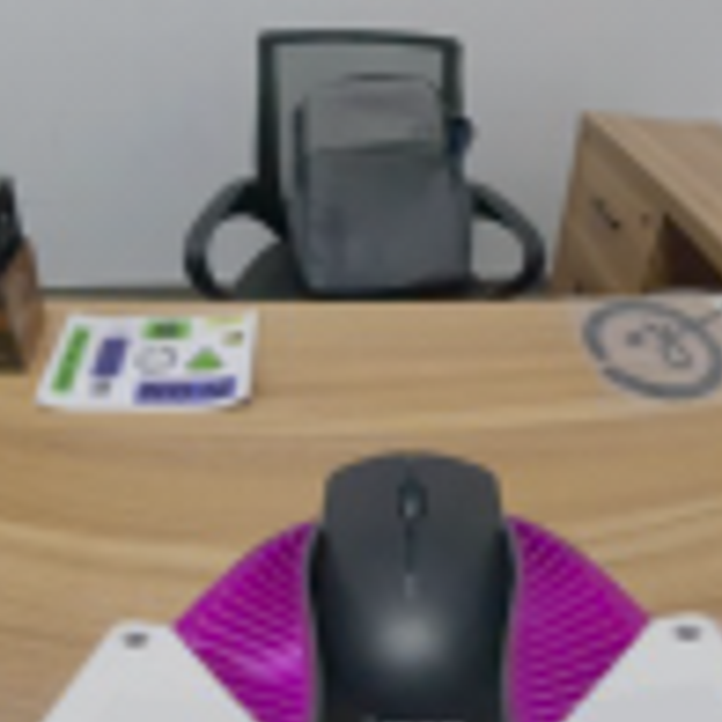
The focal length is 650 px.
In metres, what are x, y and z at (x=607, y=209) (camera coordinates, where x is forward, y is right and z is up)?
(1.215, 0.499, 0.300)

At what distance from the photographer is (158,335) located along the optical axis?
60.6 cm

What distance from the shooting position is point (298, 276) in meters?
1.203

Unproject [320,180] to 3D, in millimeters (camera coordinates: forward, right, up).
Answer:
(1130, -76, 322)

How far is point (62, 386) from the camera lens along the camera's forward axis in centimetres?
53.7

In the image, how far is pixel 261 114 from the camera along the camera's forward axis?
1.198 meters

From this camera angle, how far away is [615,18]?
1.441 meters

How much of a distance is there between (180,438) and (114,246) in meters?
1.448

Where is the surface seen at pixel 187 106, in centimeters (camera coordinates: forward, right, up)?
(154.9, -46.4, 64.8)

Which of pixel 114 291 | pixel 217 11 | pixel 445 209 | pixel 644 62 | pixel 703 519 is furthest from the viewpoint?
pixel 114 291

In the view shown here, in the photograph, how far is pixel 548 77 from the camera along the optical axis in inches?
60.58

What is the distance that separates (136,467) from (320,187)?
30.29 inches

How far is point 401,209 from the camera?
1139mm

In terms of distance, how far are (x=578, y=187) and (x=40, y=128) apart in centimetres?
142.0

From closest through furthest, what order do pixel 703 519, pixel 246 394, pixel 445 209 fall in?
1. pixel 703 519
2. pixel 246 394
3. pixel 445 209

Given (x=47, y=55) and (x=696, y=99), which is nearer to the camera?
(x=47, y=55)

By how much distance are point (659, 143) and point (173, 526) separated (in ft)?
3.886

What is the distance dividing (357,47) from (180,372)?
0.903m

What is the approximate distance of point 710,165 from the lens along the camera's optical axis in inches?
43.32

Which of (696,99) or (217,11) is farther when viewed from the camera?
(696,99)

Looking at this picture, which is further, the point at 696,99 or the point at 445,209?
the point at 696,99

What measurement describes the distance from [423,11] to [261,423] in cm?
131.3

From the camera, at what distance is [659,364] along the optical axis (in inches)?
23.50
